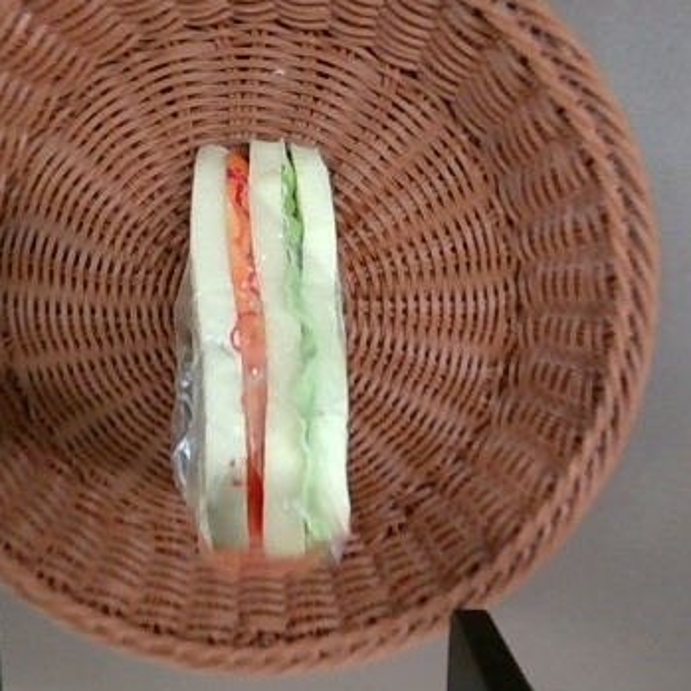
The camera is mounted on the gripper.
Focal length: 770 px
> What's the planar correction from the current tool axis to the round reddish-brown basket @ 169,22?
3.1 cm left and 16.1 cm up
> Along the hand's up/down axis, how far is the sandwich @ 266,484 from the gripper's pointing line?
0.9 cm up
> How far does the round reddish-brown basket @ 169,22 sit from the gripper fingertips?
around 22.1 cm
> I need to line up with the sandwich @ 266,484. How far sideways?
0.6 cm right
